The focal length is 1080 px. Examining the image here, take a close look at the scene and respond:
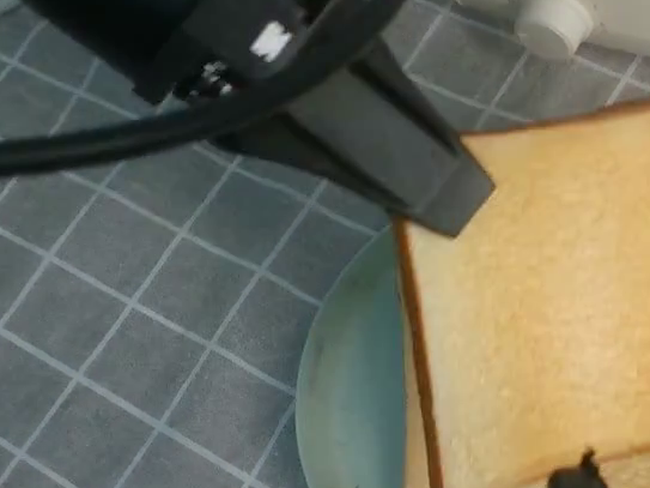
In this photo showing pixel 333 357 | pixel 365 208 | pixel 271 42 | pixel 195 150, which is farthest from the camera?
pixel 195 150

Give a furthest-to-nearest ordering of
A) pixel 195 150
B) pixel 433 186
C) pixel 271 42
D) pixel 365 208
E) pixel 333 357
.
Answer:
pixel 195 150 > pixel 365 208 > pixel 333 357 > pixel 433 186 > pixel 271 42

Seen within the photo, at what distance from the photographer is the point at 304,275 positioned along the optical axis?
48.0cm

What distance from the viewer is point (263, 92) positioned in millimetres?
243

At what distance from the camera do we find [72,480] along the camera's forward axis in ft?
1.536

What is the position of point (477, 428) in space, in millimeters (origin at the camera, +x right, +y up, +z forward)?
(47, -57, 332)

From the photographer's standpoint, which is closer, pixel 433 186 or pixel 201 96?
pixel 201 96

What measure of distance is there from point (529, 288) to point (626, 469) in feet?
0.332

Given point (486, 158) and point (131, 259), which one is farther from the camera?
point (131, 259)

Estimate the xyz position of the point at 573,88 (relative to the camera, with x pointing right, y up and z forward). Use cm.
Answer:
(11.2, 7.1, 48.5)

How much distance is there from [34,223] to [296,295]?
0.141 meters

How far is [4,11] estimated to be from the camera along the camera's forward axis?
1.982 ft

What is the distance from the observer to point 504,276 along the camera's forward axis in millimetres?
324

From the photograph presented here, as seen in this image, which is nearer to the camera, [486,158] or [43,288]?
[486,158]

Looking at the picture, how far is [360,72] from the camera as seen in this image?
0.292m

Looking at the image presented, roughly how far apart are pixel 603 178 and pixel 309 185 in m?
0.201

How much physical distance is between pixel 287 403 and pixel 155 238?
0.109 m

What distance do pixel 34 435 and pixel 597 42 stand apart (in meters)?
0.297

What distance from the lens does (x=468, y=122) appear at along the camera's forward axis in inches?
19.40

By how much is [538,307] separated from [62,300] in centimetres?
26.0

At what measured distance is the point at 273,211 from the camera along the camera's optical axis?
1.636ft

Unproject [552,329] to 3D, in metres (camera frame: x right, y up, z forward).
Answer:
(0.070, -0.026, 0.328)

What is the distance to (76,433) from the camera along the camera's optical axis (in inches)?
18.80
